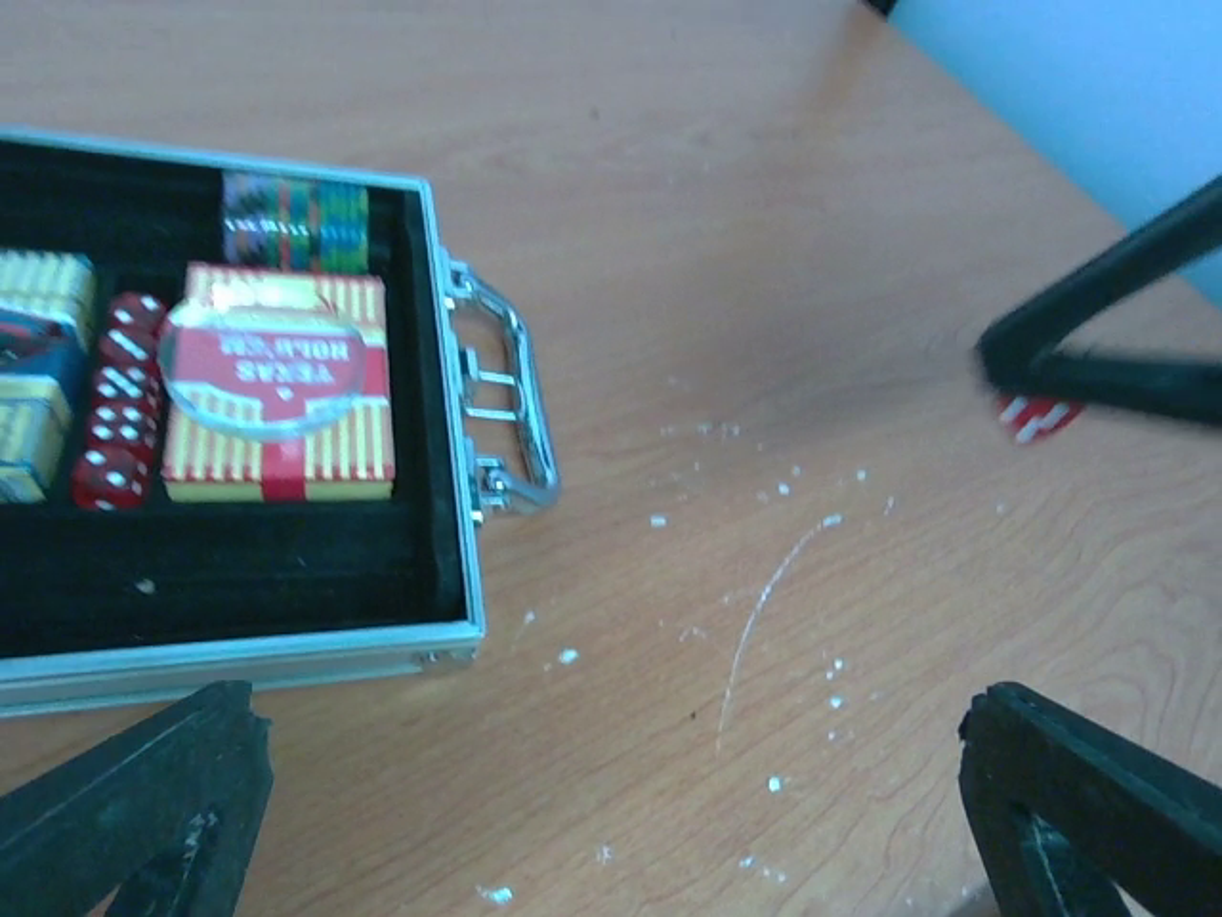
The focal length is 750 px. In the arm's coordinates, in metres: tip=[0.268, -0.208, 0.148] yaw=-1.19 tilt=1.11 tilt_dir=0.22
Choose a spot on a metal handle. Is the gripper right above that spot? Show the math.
Metal handle: at (503, 491)
Where the gripper would land: (456, 885)
Error right in the picture ≈ -0.002 m
Error up in the picture ≈ 0.113 m
Picture right, in the arm's axes = (cos(yaw), sin(yaw)) = (cos(-1.19), sin(-1.19)) = (0.372, -0.928)
Picture up, in the arm's axes = (-sin(yaw), cos(yaw)) = (0.928, 0.372)
Move = error right · picture right + error up · picture up = -0.002 · (0.372, -0.928) + 0.113 · (0.928, 0.372) = (0.104, 0.044) m
Target = tip + move = (0.268, -0.208) + (0.104, 0.044) = (0.372, -0.164) m
Distance to move = √(0.104² + 0.044²) = 0.113 m
Lined up (within 0.02 m)? 0.113 ≥ 0.02, so no
